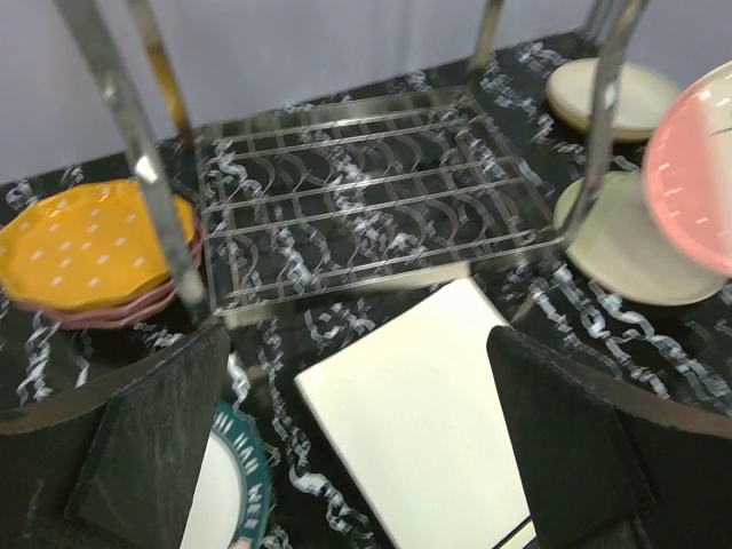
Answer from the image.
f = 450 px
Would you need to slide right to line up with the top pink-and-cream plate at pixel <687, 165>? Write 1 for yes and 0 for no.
1
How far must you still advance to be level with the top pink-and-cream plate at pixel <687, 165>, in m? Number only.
0.277
